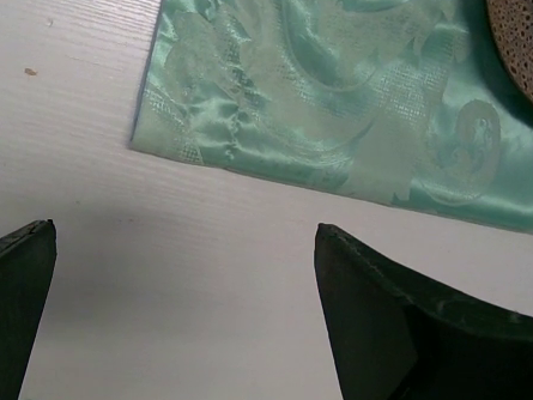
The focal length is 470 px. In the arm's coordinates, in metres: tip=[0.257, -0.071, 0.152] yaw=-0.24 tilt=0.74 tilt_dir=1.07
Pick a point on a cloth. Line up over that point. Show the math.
Cloth: pixel (323, 59)
Spot straight below the gripper: (139, 169)
Gap right in the picture ~ 0.114 m
Gap up in the picture ~ 0.067 m
Picture right, in the arm's axes = (cos(yaw), sin(yaw)) = (cos(-0.24), sin(-0.24)) = (0.971, -0.238)
Picture up, in the arm's axes = (-sin(yaw), cos(yaw)) = (0.238, 0.971)
Move = gap right * picture right + gap up * picture up = 0.114 * (0.971, -0.238) + 0.067 * (0.238, 0.971) = (0.127, 0.038) m
Target = tip + move = (0.257, -0.071) + (0.127, 0.038) = (0.384, -0.033) m
Length of the move = sqrt(0.127**2 + 0.038**2) = 0.133 m
Lined up already (within 0.02 m)? 0.133 >= 0.02, so no
